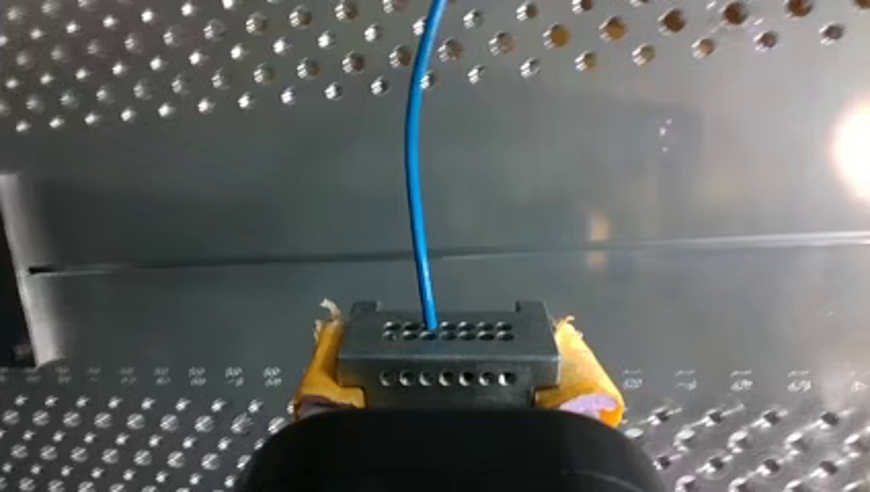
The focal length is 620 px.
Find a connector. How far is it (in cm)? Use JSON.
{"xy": [450, 347], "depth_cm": 11.5}
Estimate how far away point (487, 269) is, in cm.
25.2
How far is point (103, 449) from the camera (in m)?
0.322
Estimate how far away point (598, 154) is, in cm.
23.2
